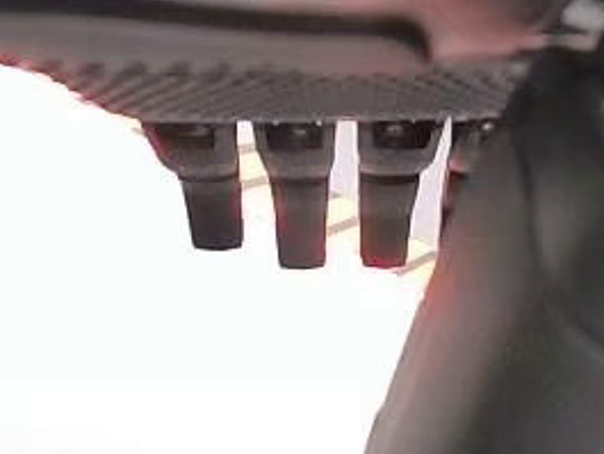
Input: Tell me how far into the scene pixel (479, 124) sits, measured from the camera. Answer in cm. Return JSON.
Output: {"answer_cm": 12.7}
Input: Judging from the image, how far is pixel (311, 78) from pixel (479, 124), in cm? Return JSON.
Output: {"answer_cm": 5.8}
Input: Verify: pixel (411, 338) has smaller depth from the camera than pixel (288, 236). Return JSON.
Output: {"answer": true}
